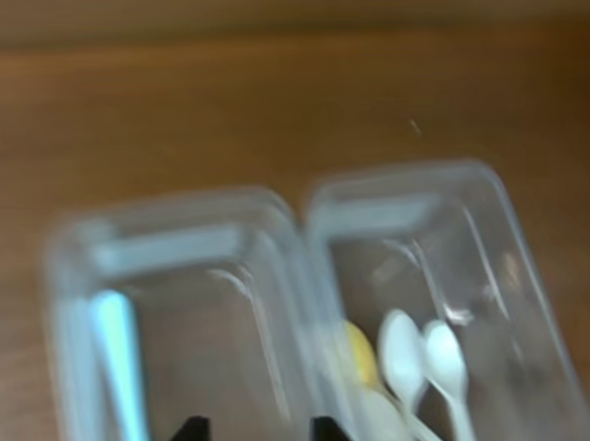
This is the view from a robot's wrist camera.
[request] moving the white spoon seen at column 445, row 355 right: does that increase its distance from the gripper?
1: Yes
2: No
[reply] 1
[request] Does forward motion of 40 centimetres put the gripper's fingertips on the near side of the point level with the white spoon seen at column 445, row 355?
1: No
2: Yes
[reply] 1
